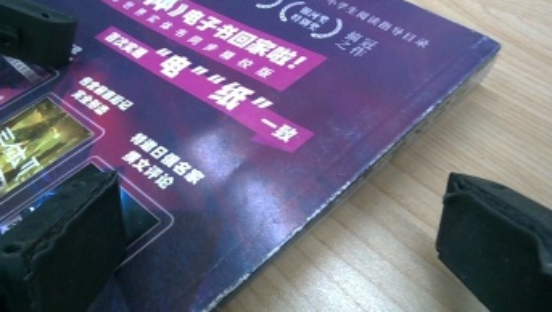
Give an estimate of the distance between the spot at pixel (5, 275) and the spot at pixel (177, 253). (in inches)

1.8 inches

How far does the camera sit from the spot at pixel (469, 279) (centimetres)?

8.0 centimetres

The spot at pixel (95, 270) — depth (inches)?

2.7 inches

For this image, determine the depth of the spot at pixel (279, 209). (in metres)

0.099 metres

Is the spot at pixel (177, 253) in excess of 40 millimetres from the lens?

Yep

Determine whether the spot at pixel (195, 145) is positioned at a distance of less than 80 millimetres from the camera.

Nope

